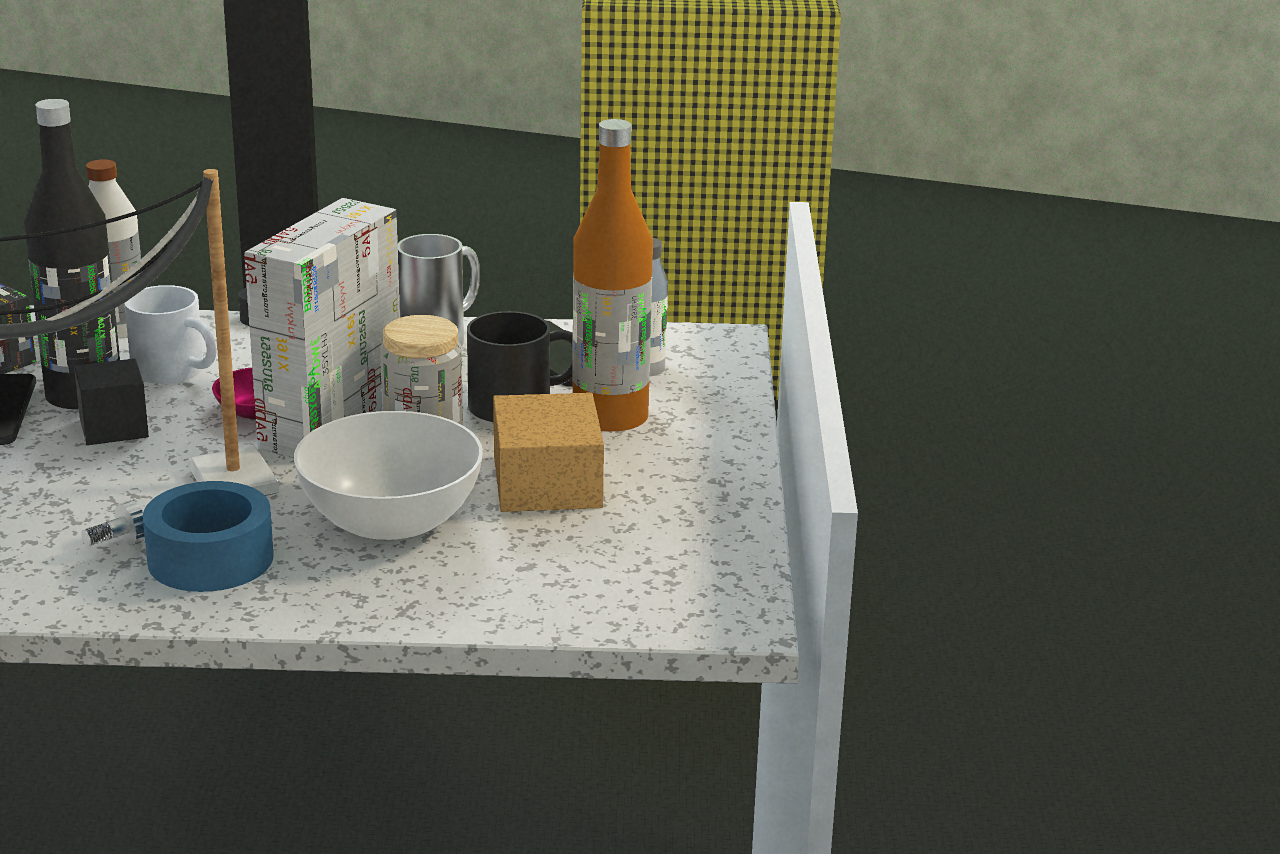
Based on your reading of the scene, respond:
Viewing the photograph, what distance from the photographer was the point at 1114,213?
15.458ft

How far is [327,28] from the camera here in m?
5.156

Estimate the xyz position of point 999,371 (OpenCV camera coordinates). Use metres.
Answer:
(0.682, -0.105, 3.956)

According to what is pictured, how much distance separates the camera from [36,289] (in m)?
2.010

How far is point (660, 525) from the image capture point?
187.6 centimetres

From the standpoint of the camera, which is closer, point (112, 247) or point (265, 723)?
point (112, 247)

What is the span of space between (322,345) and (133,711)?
45.53 inches

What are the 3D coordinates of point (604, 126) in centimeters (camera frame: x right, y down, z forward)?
(-3.3, -27.8, 192.8)

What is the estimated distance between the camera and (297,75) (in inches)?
129.40

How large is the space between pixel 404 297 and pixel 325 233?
235 mm

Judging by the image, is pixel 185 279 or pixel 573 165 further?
pixel 573 165

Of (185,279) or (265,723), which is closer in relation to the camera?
(265,723)

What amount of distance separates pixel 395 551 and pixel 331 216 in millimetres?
354

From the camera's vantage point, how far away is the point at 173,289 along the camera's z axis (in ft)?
7.017

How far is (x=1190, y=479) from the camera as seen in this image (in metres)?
3.586

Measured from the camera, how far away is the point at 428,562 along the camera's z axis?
1.810m

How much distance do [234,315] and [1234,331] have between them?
2485 millimetres

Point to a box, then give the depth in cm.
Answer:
(320, 319), 192.4 cm
